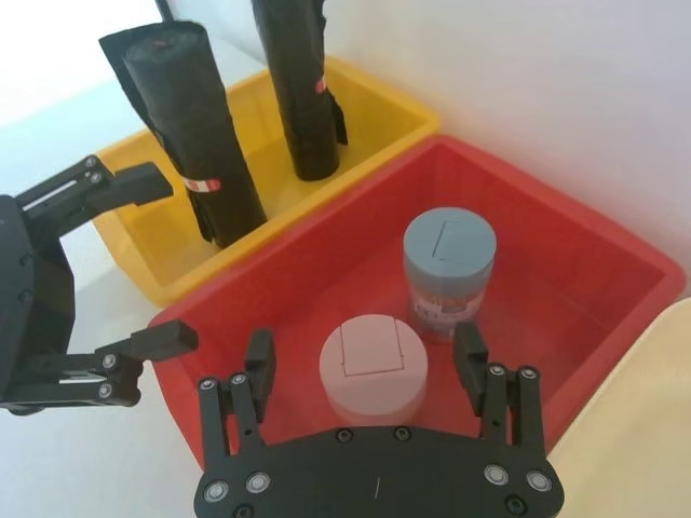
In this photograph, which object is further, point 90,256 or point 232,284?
point 90,256

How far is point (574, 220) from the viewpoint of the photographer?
9.62 inches

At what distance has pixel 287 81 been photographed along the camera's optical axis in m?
0.309

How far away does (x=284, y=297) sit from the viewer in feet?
0.926

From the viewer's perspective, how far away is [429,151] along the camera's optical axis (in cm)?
29.6

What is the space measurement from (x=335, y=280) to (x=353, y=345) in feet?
0.377

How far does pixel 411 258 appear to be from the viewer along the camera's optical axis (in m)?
0.222

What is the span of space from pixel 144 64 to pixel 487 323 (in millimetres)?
250

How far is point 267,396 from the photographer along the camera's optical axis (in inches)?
5.83

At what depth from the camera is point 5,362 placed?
0.145m

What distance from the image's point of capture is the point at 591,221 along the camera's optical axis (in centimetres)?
24.1

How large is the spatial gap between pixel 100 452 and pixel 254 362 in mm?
184

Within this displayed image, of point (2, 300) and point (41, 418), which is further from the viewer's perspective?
point (41, 418)

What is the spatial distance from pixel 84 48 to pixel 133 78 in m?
0.581

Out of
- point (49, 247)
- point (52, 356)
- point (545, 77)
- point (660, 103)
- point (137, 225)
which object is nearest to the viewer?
point (52, 356)

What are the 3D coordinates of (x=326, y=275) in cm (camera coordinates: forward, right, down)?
(29.9, -1.5, 1.2)

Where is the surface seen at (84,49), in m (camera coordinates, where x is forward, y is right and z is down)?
(0.666, -0.417, -0.333)

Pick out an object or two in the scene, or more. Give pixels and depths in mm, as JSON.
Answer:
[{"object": "yellow bin", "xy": [373, 97], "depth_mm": 349}, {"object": "garbage bag", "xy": [185, 130], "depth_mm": 248}]
